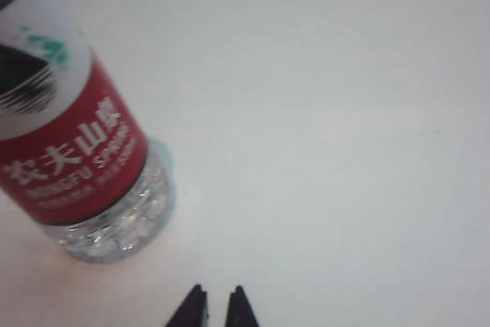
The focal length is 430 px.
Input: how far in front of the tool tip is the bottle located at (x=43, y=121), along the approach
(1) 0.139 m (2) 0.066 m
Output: (2)
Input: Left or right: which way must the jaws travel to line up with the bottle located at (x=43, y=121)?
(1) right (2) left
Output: (2)
